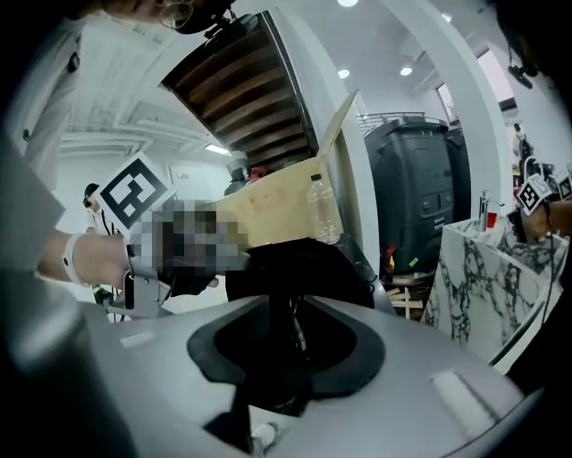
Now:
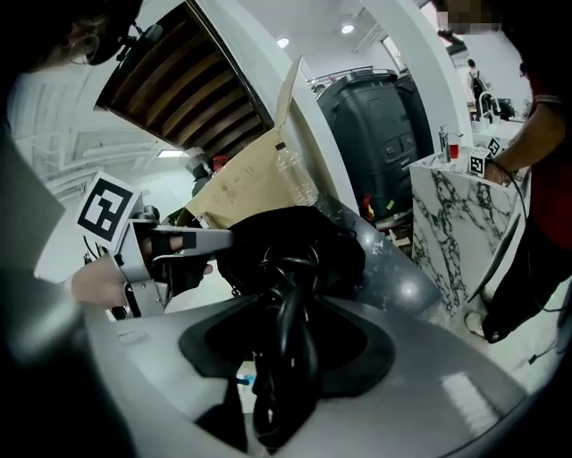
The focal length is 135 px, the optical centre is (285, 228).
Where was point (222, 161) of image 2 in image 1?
[260, 173]
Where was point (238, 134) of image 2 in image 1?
[282, 150]
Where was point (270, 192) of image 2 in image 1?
[294, 218]
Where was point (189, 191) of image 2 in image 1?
[222, 189]
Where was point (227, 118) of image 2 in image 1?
[276, 133]
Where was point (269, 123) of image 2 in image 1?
[314, 148]
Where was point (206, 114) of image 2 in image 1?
[259, 124]
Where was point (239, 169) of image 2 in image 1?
[271, 188]
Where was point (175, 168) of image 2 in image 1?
[217, 164]
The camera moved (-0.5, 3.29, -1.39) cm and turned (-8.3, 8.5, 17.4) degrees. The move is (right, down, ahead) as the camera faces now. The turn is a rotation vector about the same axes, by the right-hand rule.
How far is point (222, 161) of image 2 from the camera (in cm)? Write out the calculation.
In image 1: (260, 173)
Lens distortion: too large to triangulate
Depth by eye ~ 83.8 cm
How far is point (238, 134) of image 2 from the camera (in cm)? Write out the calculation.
In image 1: (282, 150)
Lens distortion: too large to triangulate
Depth by eye ~ 181.5 cm
